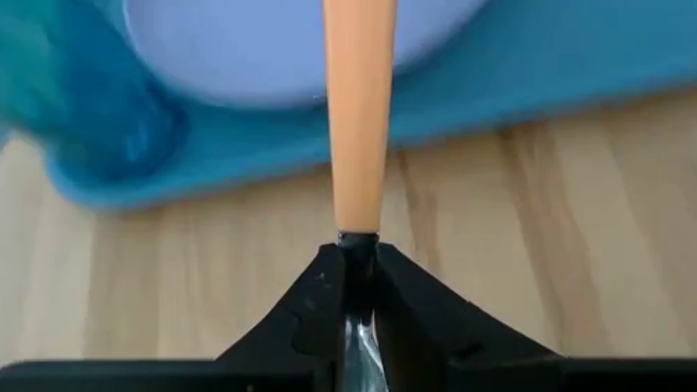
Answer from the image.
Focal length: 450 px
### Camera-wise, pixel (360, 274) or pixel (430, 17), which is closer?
pixel (360, 274)

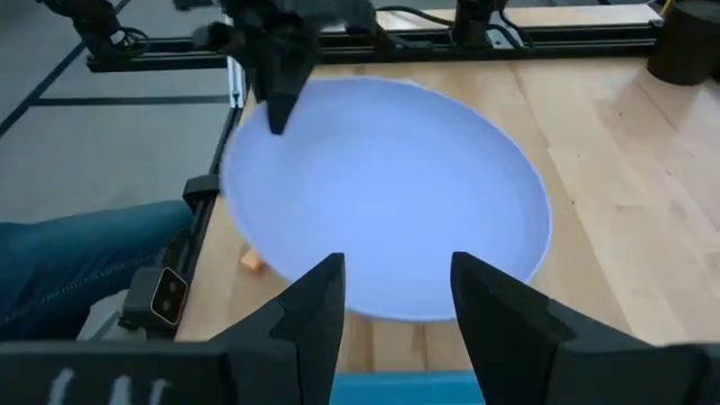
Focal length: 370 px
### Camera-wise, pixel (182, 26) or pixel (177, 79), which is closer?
pixel (177, 79)

